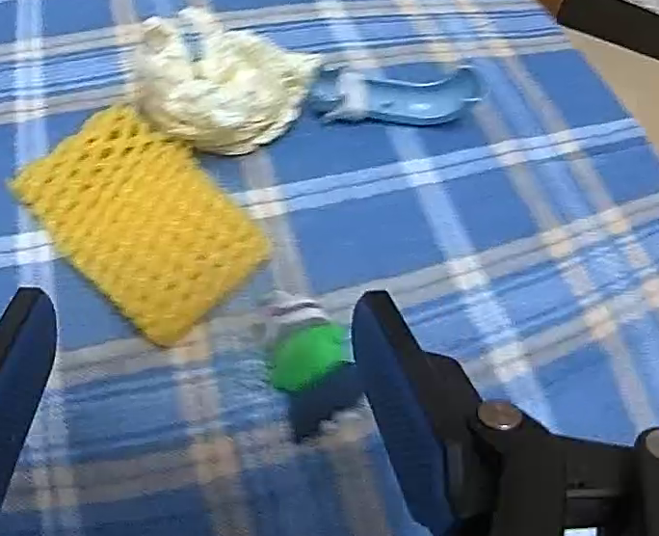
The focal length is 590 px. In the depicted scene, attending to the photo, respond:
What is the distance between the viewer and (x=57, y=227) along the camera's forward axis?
0.176m

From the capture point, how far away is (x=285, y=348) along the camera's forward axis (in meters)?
0.174

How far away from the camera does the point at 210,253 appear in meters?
0.184

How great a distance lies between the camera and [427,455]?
0.083m

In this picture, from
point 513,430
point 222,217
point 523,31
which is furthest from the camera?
point 523,31

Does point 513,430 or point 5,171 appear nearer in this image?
point 513,430

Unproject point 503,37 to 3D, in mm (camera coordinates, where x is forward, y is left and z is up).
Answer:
(301, -100, 121)

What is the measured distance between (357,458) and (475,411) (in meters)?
0.096

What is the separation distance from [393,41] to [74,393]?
0.216 meters

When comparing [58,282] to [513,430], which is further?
[58,282]

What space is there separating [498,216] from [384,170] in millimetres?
50

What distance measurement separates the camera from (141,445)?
0.534 feet

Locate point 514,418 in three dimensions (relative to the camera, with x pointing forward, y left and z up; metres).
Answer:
(0.085, -0.028, -0.023)

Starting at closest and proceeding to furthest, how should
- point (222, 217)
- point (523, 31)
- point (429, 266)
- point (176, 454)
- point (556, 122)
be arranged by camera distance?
point (176, 454)
point (222, 217)
point (429, 266)
point (556, 122)
point (523, 31)

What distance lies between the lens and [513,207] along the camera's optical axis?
0.237 m

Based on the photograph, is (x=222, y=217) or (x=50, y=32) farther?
(x=50, y=32)

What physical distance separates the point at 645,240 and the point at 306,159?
0.523 ft

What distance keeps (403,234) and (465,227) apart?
2.8 centimetres

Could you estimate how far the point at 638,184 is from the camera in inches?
10.31

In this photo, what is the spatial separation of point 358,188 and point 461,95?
0.203 feet

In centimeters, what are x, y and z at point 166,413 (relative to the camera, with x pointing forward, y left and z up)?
(16.9, 4.7, -4.4)

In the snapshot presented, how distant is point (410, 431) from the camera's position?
0.090 metres

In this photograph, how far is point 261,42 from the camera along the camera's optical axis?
8.08 inches
